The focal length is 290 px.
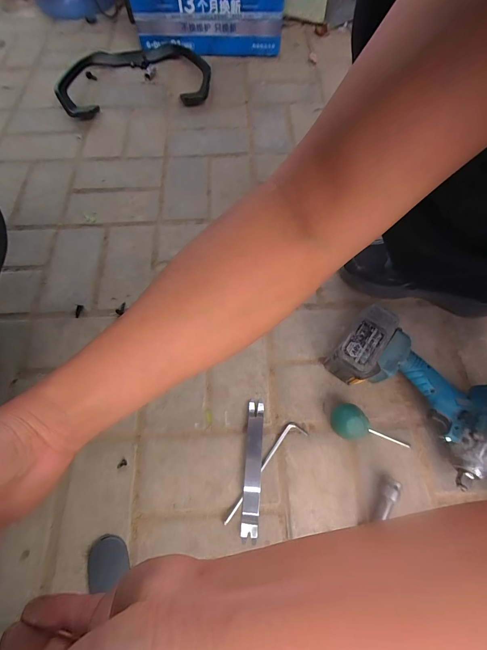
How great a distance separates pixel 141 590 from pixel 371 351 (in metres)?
0.355

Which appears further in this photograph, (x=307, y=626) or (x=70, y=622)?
(x=70, y=622)

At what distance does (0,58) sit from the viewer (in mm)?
798

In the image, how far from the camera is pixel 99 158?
65.9cm

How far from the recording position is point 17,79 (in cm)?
80.3

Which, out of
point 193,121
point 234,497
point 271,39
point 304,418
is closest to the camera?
point 234,497

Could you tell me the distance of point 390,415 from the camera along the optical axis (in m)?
0.430

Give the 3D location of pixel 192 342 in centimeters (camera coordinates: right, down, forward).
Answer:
(-3.6, 1.3, 20.4)

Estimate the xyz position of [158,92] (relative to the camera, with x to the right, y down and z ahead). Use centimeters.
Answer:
(-21.8, -59.8, 74.6)

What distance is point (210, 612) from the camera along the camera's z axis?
0.401ft

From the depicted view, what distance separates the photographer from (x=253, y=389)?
44.5 centimetres

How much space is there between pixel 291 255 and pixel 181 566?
19.4 cm

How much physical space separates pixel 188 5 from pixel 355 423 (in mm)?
1006

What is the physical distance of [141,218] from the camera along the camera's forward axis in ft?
1.926

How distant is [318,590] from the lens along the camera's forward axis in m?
0.123

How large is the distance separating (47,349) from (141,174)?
0.416 metres

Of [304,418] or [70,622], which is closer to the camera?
[70,622]

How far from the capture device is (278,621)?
11.7 centimetres

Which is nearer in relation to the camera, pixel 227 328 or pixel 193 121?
pixel 227 328

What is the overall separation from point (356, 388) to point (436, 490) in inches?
6.34

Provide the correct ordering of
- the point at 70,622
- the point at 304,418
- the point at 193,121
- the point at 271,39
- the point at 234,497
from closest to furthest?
the point at 70,622 < the point at 234,497 < the point at 304,418 < the point at 193,121 < the point at 271,39

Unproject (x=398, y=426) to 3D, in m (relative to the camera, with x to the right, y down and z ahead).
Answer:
(0.227, 0.149, 0.425)

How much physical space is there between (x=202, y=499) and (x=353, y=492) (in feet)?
0.662
